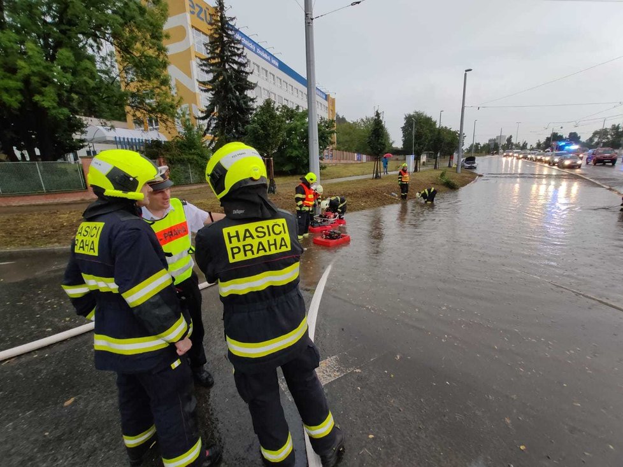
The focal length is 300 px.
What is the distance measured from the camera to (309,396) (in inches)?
75.5

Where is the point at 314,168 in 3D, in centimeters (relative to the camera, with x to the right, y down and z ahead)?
(9, -200, 932)

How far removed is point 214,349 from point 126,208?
6.86ft

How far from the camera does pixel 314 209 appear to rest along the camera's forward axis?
389 inches

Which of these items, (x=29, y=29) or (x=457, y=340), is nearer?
(x=457, y=340)

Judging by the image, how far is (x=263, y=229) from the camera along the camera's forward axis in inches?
67.9

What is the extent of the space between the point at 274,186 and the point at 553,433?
13.3 metres

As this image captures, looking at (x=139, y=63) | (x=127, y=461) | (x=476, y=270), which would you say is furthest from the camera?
(x=139, y=63)

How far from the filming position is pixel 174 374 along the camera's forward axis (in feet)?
6.09

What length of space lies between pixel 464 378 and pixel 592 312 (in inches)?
104

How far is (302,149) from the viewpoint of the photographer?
2408cm

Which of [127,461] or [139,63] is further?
[139,63]

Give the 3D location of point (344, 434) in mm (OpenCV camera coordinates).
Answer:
(249, 1497, 2248)

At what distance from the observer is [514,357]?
10.1 ft

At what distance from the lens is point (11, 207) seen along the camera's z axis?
11.8 m

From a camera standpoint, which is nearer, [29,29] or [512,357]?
[512,357]

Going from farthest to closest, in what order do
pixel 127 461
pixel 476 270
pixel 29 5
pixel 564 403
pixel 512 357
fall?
pixel 29 5
pixel 476 270
pixel 512 357
pixel 564 403
pixel 127 461

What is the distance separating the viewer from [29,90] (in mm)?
12555

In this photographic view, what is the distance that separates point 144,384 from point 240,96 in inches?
1026

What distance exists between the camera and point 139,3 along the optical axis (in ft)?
48.2

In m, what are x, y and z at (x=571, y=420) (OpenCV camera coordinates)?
(1.98, 1.43, 2.31)

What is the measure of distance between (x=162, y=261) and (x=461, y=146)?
32469 mm

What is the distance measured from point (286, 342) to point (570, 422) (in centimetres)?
232
